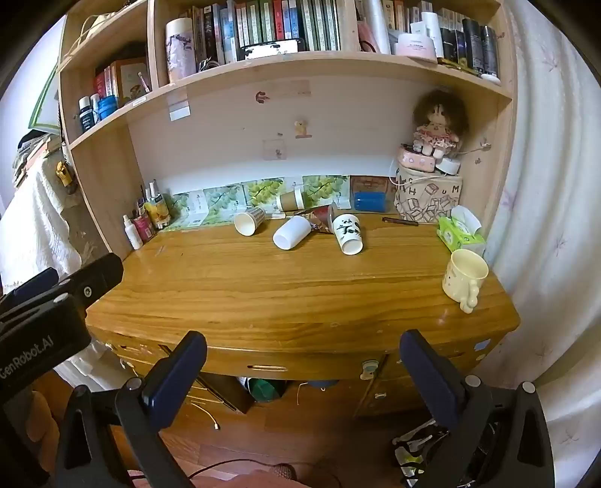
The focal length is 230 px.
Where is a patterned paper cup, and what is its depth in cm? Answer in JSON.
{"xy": [249, 221], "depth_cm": 62.5}
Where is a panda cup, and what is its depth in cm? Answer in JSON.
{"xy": [349, 233], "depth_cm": 52.2}
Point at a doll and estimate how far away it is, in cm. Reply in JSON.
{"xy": [436, 135], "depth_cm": 48.9}
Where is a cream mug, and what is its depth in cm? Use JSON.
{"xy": [465, 279], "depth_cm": 36.1}
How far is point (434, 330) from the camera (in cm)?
36.7
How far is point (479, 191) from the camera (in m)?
0.476
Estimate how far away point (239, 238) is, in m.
0.644
